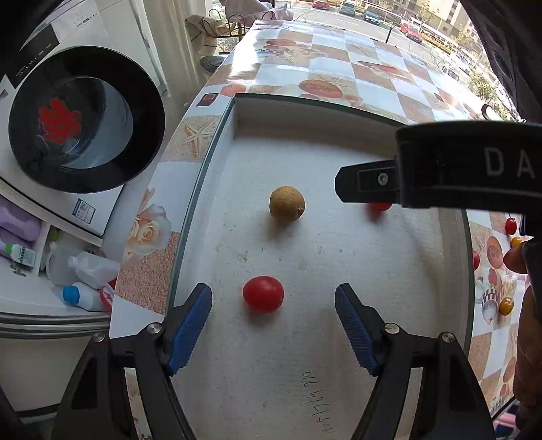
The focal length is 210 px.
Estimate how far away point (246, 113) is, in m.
0.17
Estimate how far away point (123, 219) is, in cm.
71.6
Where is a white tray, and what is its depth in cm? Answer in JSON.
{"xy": [240, 387], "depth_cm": 11.0}
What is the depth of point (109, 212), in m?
0.68
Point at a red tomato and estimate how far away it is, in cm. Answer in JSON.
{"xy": [262, 292], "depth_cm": 11.4}
